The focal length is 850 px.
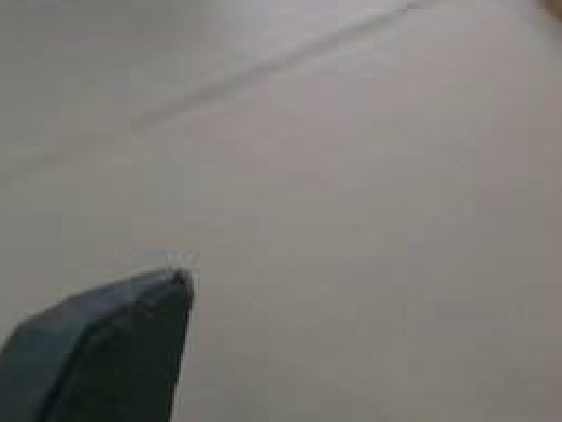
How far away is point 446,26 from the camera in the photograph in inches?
10.48

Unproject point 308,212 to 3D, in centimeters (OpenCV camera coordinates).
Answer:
(0.7, 0.0, 20.8)

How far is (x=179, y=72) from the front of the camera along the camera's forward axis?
0.272 meters

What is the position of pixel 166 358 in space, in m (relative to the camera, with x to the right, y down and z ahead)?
(-0.012, 0.016, 0.094)

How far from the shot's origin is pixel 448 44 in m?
0.258

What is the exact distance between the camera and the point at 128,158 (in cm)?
24.0

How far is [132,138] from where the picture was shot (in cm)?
24.7

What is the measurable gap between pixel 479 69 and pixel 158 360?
0.179 m

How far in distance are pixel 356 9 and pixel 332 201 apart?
3.91 inches

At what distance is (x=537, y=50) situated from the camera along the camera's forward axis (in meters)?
0.248

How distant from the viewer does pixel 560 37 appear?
0.251 metres

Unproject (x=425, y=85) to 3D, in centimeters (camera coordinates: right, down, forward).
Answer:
(4.2, -3.6, 24.4)

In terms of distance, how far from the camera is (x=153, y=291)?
9.1cm

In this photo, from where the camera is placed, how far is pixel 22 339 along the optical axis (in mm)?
76
